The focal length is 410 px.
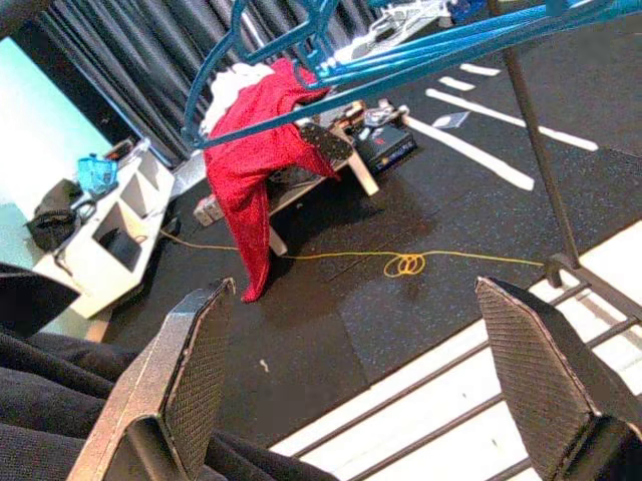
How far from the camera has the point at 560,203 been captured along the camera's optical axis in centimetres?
67.1

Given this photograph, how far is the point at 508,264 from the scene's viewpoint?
3.429ft

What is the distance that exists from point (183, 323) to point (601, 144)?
142.7cm

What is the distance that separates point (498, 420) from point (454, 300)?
326 millimetres

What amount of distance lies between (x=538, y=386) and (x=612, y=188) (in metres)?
1.209

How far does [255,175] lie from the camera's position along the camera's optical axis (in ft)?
4.418

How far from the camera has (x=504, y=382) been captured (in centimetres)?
9.9

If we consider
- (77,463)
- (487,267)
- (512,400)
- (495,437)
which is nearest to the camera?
(77,463)

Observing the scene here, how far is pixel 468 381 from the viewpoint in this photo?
2.849 feet

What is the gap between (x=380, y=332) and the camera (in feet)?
3.626

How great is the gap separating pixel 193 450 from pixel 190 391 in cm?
1.2

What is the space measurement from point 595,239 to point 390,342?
0.542 meters

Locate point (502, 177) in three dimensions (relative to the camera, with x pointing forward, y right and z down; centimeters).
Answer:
(132.8, 59.0, -19.0)

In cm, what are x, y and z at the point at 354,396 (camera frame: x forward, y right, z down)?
(100.2, 8.6, 38.8)

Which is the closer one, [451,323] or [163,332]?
[163,332]

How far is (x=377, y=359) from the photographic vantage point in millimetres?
1042

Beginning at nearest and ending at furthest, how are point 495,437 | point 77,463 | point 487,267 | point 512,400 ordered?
point 77,463 → point 512,400 → point 495,437 → point 487,267

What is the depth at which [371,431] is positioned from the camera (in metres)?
0.902

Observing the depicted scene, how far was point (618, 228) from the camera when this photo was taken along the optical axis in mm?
952

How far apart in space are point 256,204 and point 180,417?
133.4cm

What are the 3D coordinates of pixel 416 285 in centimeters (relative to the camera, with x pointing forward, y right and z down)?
(116.4, 27.5, 13.7)

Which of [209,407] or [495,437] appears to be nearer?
[209,407]

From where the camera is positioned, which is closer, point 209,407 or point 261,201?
point 209,407
